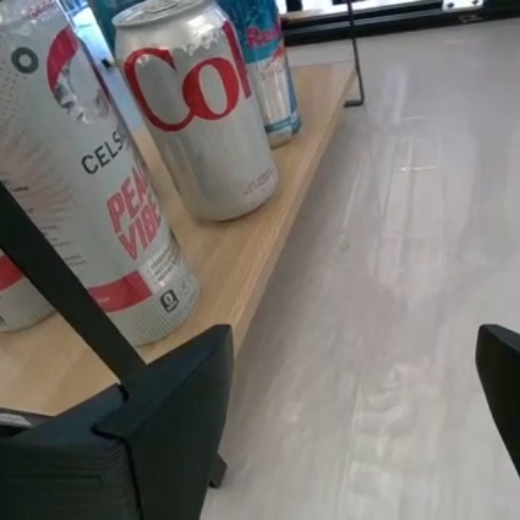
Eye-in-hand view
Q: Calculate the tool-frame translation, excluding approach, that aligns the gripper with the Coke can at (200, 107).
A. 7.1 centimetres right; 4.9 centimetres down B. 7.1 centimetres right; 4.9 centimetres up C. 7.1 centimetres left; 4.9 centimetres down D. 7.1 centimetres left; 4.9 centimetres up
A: D
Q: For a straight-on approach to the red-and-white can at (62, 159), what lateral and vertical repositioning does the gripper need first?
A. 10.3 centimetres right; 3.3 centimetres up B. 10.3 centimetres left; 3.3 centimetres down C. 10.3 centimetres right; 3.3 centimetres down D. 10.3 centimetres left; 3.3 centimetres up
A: D
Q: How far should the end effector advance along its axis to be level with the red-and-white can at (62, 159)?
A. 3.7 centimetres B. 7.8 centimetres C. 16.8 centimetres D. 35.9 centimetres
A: B
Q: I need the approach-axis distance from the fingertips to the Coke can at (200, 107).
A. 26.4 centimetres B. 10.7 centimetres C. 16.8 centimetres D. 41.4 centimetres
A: C
